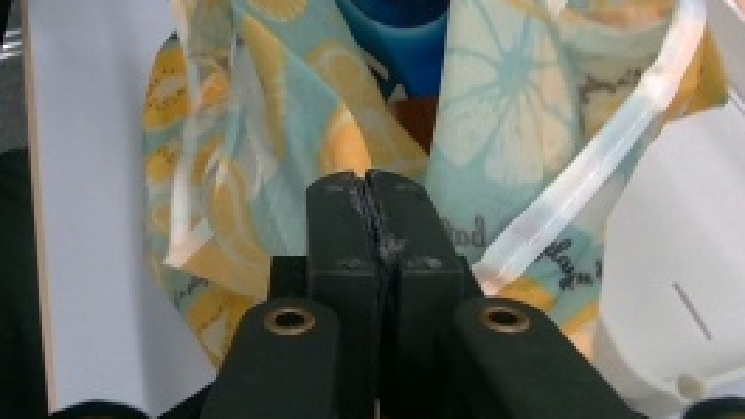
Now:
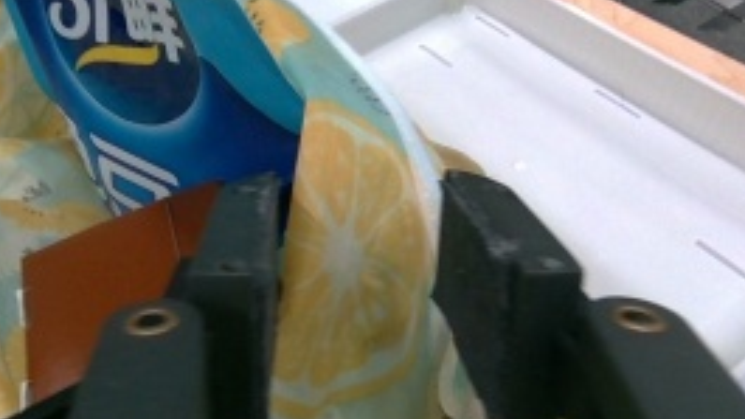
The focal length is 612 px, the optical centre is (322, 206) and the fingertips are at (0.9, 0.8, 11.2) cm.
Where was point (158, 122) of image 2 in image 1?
[393, 25]
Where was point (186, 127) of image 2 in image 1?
[419, 37]
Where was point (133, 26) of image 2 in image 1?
out of view
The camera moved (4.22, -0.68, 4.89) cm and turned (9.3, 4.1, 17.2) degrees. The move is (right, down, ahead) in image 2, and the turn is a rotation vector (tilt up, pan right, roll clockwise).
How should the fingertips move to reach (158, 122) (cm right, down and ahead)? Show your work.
Match in image 1: (393, 25)
Lens distortion: small
Without the rotation = (393, 25) rotated by (-9.3, -4.1, -17.2) degrees = (308, 122)
Parallax in x = 308 - 158 = 150 px
Pixels from centre = 308 - 322 = -14 px
Depth = (focal length · move right - pixels from centre · move ahead) / parallax = (612 · 4.22 - (-14) · 4.89) / 150 = (2582.64 - (-68.46)) / 150 = 2651.1 / 150 = 17.7 cm
Right of the camera = (x - centre x) · depth / focal length = (158 - 322) · 17.7 / 612 = -4.7 cm
Down from the camera = (y - centre y) · depth / focal length = (122 - 206) · 17.7 / 612 = -2.4 cm
Offset = (right, down, depth) - fingertips = (-4.7, -2.4, 17.7) - (0.9, 0.8, 11.2) = (-5.6, -3.2, 6.5) cm
Would the fingertips close on that exact spot? no
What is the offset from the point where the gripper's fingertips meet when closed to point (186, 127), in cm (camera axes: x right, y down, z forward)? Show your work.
Match in image 1: (419, 37)
Lens distortion: small
Without the rotation = (419, 37) rotated by (-9.3, -4.1, -17.2) degrees = (335, 126)
Parallax in x = 335 - 186 = 149 px
Pixels from centre = 335 - 322 = 13 px
Depth = (focal length · move right - pixels from centre · move ahead) / parallax = (612 · 4.22 - 13 · 4.89) / 149 = (2582.64 - 63.57) / 149 = 2519.07 / 149 = 16.9 cm
Right of the camera = (x - centre x) · depth / focal length = (186 - 322) · 16.9 / 612 = -3.8 cm
Down from the camera = (y - centre y) · depth / focal length = (127 - 206) · 16.9 / 612 = -2.2 cm
Offset = (right, down, depth) - fingertips = (-3.8, -2.2, 16.9) - (0.9, 0.8, 11.2) = (-4.7, -3.0, 5.7) cm
Would the fingertips close on that exact spot? no
